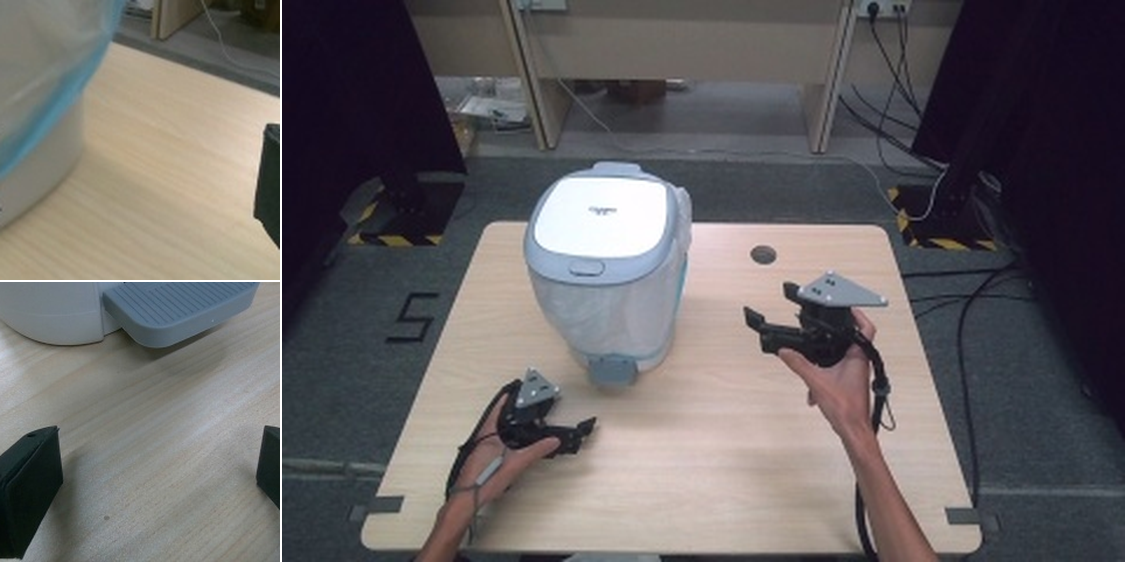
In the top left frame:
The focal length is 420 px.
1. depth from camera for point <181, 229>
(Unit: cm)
about 32.0 cm
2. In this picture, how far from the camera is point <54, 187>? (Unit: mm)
about 335 mm
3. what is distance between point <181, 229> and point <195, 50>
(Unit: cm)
about 157.2 cm
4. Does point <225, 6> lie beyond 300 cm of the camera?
nope
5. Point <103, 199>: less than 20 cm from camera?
nope
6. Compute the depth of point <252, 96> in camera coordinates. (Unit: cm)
about 45.4 cm
